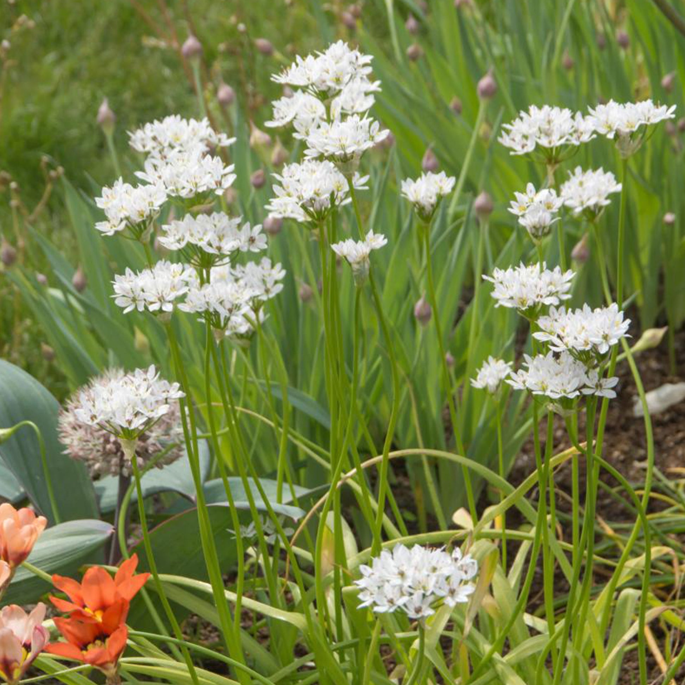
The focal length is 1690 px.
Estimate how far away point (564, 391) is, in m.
0.753
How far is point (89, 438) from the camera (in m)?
0.992
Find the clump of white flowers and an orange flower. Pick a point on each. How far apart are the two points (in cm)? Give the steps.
Clump of white flowers: at (416, 581), depth ≈ 69.5 cm
Orange flower: at (101, 595), depth ≈ 78.5 cm
Gap across the image ≈ 14.4 cm
Depth gap = 78.5 - 69.5 = 9.0 cm
Straight-line distance = sqrt(gap across the image^2 + depth gap^2) = sqrt(14.4^2 + 9.0^2) = 17.0 cm
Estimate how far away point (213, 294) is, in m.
0.798
